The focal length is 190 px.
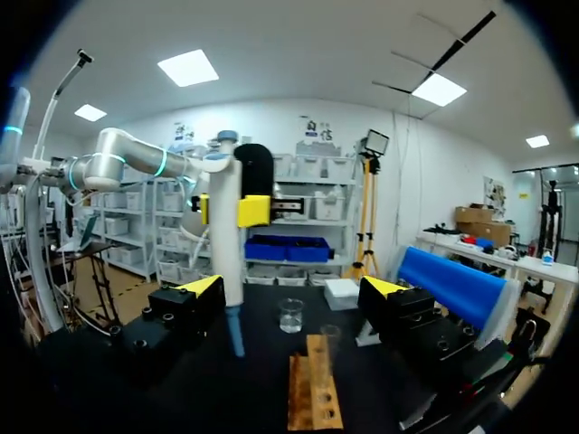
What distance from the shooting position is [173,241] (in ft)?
6.270

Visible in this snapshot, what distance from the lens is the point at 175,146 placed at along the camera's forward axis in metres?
2.388

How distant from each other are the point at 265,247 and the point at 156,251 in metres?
1.465

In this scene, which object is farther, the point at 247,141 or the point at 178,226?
the point at 178,226

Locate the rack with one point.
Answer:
[312,398]

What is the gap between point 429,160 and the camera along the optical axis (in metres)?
2.407

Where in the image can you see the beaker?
[289,315]

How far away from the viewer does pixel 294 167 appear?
6.588 ft

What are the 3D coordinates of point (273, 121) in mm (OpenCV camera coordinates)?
(-270, -1224, 2391)

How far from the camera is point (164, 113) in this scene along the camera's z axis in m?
2.381

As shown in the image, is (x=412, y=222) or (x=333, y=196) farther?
(x=412, y=222)

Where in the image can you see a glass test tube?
[330,347]

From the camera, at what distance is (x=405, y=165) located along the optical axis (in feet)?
7.900

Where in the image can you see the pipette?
(227, 245)

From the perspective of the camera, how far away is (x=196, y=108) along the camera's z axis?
7.829 ft

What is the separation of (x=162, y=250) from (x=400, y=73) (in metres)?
3.706

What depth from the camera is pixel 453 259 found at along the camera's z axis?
7.165ft

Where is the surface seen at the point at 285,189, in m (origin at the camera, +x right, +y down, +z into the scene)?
(-0.096, -0.264, 2.275)

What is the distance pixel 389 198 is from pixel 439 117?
1728 millimetres

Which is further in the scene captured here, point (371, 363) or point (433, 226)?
point (433, 226)

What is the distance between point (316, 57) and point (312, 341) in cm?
220.2
